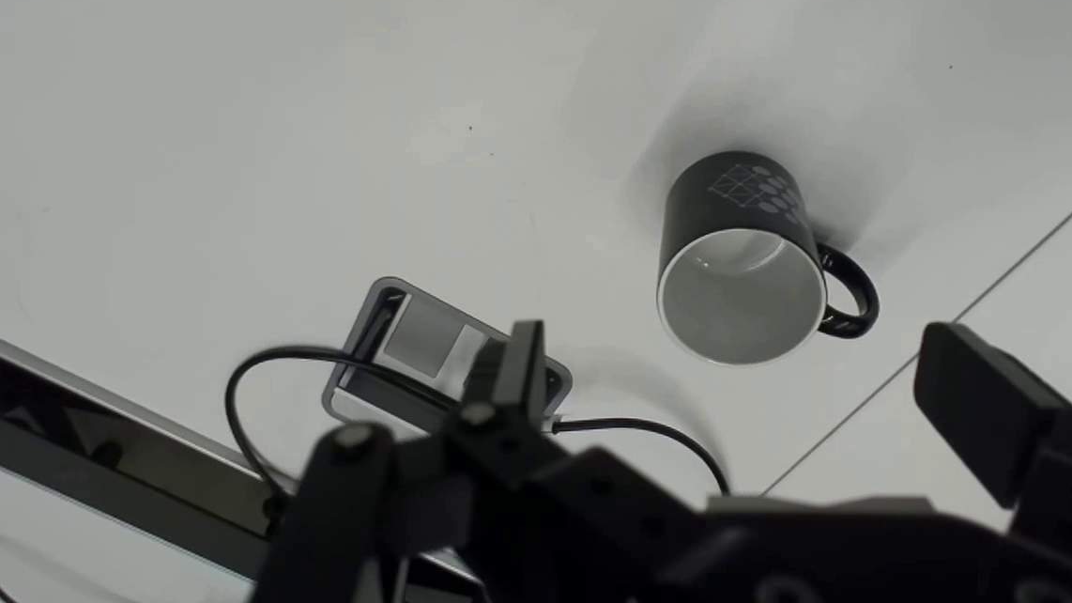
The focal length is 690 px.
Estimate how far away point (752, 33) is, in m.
0.375
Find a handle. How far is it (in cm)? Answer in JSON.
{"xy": [845, 324], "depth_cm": 36.8}
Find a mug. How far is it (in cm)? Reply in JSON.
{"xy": [744, 263], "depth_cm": 43.3}
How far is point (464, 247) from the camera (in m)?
0.469
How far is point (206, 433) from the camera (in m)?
0.601
